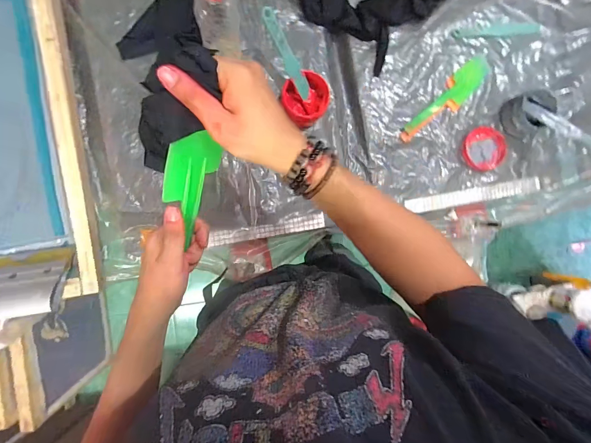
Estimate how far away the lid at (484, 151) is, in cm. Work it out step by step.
Edge pixels: (484, 125), (484, 172)
True span ≈ 10.1 cm
Span in the image = 172 − 125 = 47 px
Focal length ≈ 320 px
Distance from the camera = focal length × true span / span in the image = 320 × 10.1 / 47 = 68.8 cm
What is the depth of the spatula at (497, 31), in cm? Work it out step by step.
Edge pixels: (453, 34), (540, 26)
True span ≈ 19.3 cm
Span in the image = √((540 − 453)² + (34 − 26)²) = 87 px
Distance from the camera = focal length × true span / span in the image = 320 × 19.3 / 87 = 71.0 cm
